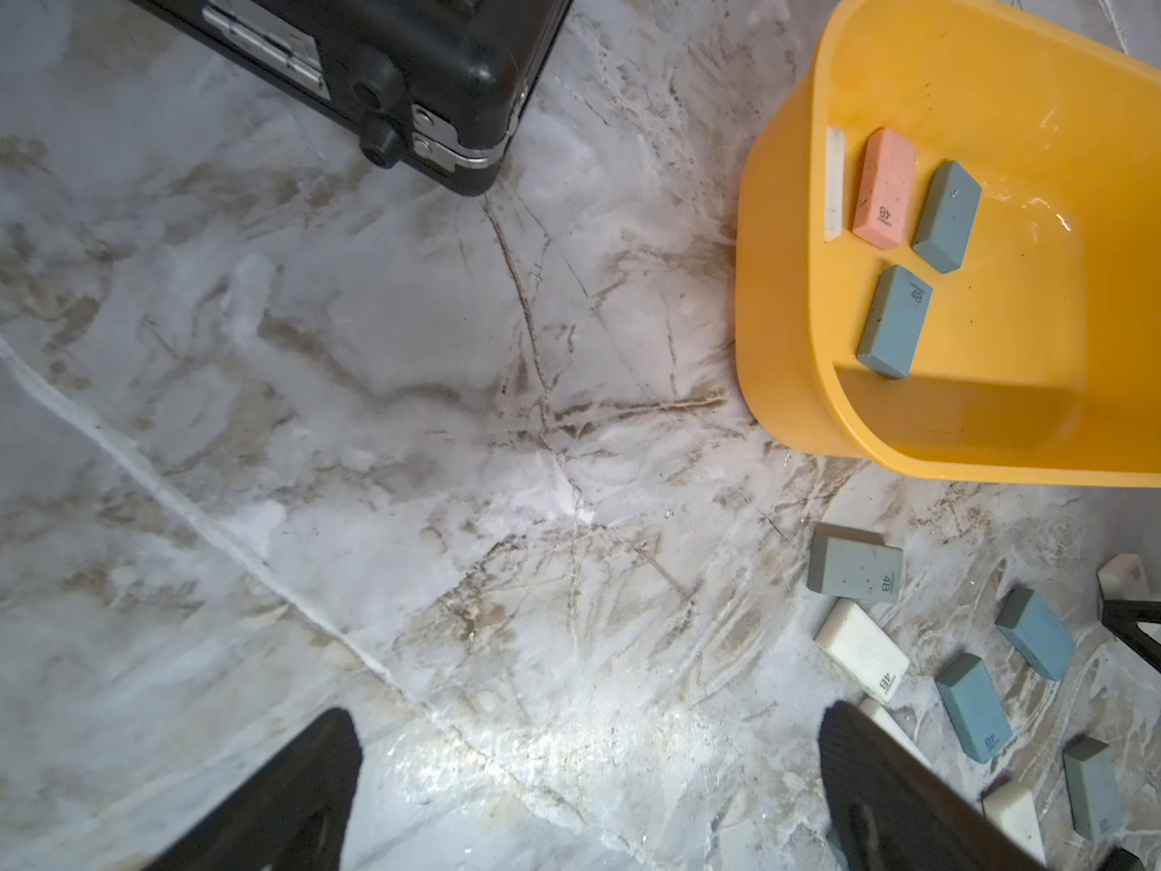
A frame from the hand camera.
Q1. how wide would u say the white eraser at (x=851, y=636) is
Give it in inches. Return JSON.
A1. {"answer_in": 1.0}

Q2. depth of the black case
Give it in inches. Return JSON.
A2. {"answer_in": 5.2}

Q3. Where along the depth axis is the white eraser at (x=851, y=636), counting from the camera? Give it in inches. Return JSON.
A3. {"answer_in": 8.7}

Q4. Judging from the image, how far is the white eraser at (x=851, y=636) from the black case at (x=420, y=74)? Give it in inches. Return JSON.
A4. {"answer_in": 10.1}

Q5. Actual length of the white eraser at (x=851, y=636), please. Give it in inches. Return JSON.
A5. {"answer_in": 1.8}

